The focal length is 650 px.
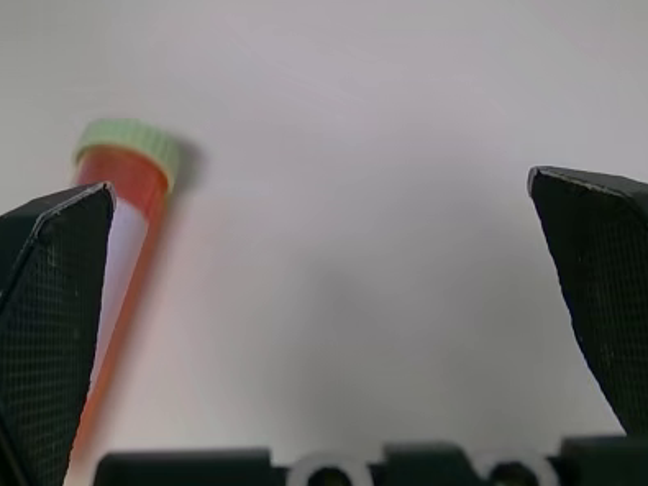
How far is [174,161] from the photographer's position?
215 mm

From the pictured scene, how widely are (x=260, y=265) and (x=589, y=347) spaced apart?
12.5cm

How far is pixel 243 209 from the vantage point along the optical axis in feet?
0.71

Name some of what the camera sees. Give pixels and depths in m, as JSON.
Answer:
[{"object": "red tube", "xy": [122, 279], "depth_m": 0.190}]

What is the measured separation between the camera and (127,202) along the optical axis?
0.20 metres

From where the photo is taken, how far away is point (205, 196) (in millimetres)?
219

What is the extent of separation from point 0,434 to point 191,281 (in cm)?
13.9

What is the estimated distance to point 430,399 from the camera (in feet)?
0.57

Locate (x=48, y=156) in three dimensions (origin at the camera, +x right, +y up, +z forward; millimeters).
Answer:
(-100, 31, 226)

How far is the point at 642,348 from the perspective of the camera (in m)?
0.08

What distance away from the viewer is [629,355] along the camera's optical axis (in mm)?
82

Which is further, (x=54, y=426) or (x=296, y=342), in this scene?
(x=296, y=342)

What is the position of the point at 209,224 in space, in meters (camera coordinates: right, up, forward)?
(-0.038, 0.006, 0.212)

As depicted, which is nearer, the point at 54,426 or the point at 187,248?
the point at 54,426

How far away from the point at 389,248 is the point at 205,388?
70mm

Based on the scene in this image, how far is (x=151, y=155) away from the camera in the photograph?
0.21m

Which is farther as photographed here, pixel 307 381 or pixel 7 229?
pixel 307 381

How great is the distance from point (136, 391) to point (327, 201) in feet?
0.28
